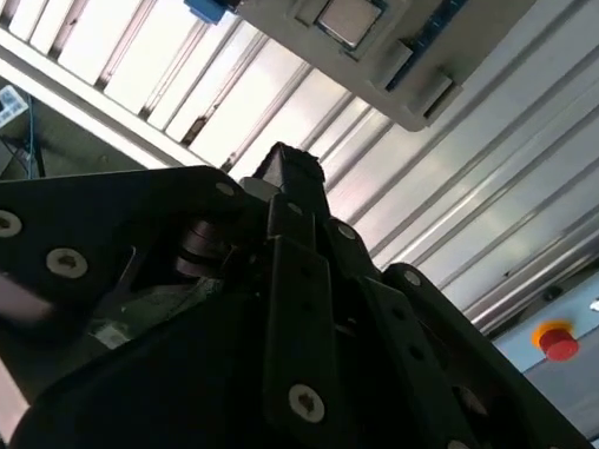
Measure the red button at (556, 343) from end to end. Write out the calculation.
Actual size: about 3.0 cm
Endpoints: (546, 332), (570, 358)
Size in pixels = sqrt((570 - 546)^2 + (358 - 332)^2) = 35 px
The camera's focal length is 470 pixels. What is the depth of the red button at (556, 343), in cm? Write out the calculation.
Distance = focal length * actual size / size in pixels = 470 * 3.0 / 35 = 40.3 cm
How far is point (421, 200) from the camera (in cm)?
40.8
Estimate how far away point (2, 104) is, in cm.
123.7
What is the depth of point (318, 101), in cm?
36.6
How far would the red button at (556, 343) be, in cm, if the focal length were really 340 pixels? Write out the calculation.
Distance = focal length * actual size / size in pixels = 340 * 3.0 / 35 = 29.1 cm
